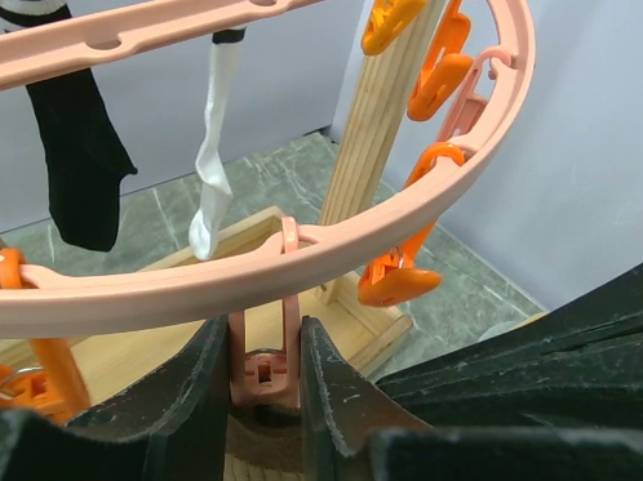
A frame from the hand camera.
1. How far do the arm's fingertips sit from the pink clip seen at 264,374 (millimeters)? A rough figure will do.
14 millimeters
